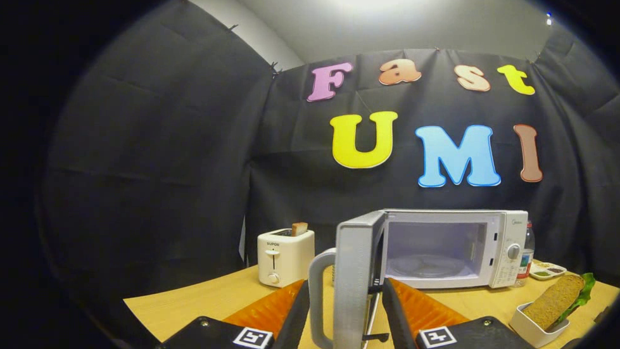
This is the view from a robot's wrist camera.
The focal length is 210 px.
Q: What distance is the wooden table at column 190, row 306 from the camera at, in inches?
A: Depth: 11.5 in.
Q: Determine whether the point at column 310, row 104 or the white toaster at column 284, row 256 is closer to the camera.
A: The white toaster at column 284, row 256, it seems.
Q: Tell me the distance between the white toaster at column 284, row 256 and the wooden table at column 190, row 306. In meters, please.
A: Looks like 0.278 m.
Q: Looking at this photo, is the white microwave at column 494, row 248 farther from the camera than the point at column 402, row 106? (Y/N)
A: N
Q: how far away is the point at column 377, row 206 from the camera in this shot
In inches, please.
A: The point at column 377, row 206 sits about 31.2 in away.
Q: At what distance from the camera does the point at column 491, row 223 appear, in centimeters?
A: 33.2 cm.
